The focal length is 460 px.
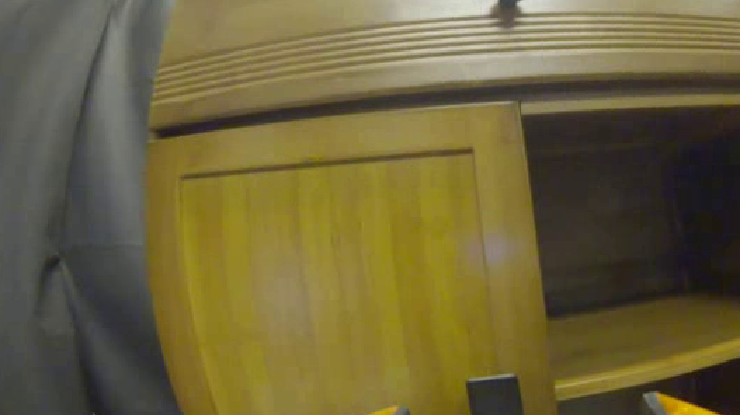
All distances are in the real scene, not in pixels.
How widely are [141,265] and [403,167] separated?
0.790 meters

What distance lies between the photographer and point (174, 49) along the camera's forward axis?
0.350 m

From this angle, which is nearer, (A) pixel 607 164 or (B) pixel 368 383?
(B) pixel 368 383

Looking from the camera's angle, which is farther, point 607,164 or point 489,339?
point 607,164

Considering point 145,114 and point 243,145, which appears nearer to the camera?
point 243,145

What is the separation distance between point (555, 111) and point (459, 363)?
21.3 centimetres

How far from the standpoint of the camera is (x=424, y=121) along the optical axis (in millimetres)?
296

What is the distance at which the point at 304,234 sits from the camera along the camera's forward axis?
11.93 inches

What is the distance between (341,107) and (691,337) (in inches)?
14.51

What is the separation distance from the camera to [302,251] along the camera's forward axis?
303 mm

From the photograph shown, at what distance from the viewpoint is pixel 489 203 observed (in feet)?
0.931

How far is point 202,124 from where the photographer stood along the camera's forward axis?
33.5cm

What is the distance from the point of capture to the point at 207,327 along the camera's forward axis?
0.310m

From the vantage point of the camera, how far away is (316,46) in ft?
1.057

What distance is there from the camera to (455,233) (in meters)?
0.288

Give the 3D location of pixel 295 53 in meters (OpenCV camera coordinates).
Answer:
(-0.063, -0.129, 0.325)

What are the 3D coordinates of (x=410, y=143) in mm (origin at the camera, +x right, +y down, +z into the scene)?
(26, -48, 296)

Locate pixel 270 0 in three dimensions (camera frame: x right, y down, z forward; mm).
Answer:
(-98, -191, 341)

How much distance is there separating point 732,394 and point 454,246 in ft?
1.785

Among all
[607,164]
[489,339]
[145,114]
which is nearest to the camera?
[489,339]

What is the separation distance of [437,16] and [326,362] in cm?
29.3

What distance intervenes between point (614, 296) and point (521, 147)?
0.478m

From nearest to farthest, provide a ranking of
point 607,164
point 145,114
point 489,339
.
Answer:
point 489,339 → point 607,164 → point 145,114
